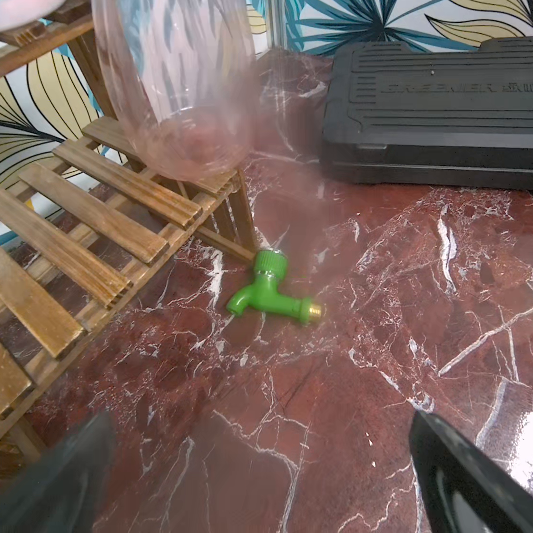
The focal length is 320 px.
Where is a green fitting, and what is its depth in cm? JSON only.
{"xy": [268, 293], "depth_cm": 36.7}
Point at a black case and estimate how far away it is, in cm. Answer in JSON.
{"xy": [471, 109], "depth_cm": 42.9}
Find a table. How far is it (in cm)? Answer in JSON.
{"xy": [397, 358], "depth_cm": 33.1}
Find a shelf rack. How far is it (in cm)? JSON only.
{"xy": [11, 282], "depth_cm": 25.3}
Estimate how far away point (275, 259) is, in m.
0.378
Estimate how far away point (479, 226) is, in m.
0.414
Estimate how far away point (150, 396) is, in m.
0.339
